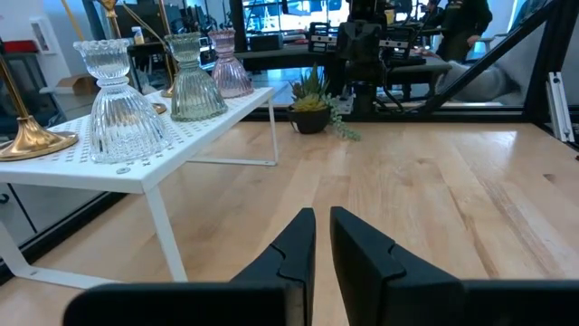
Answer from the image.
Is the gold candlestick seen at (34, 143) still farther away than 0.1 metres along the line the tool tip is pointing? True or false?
True
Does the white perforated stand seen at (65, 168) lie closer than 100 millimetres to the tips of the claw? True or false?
False
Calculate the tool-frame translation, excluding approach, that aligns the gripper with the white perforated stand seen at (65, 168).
0.193 metres left, 0.027 metres down
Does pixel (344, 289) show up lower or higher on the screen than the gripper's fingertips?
Lower
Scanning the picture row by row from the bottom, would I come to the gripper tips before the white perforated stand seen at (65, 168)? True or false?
True
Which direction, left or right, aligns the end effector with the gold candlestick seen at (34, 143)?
left
